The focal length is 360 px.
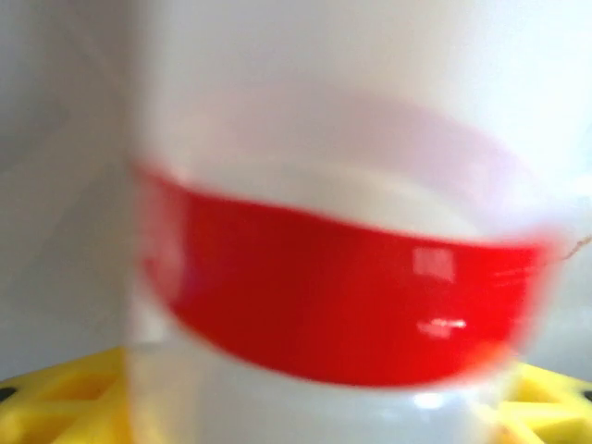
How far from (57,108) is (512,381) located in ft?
0.33

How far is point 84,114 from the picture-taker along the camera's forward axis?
0.212 feet

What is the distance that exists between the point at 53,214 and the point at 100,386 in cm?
3.7

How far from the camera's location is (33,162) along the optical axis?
68mm

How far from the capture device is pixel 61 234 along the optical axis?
8.1cm

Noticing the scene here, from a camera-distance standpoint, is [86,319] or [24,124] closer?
[24,124]

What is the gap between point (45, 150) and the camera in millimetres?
67

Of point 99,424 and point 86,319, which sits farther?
point 86,319

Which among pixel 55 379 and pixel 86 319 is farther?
pixel 86 319

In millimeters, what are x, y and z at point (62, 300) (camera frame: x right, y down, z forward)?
(-61, 21, 95)

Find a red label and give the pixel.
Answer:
[333,296]

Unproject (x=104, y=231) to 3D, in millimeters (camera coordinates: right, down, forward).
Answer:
(-43, 2, 83)

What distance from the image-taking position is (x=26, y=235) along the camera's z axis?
0.266 ft

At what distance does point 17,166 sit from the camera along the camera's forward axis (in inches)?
2.69

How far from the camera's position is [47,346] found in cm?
10.8

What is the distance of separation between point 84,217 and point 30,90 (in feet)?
0.09

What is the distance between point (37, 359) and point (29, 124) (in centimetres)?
8.4

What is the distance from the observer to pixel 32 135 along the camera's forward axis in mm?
65
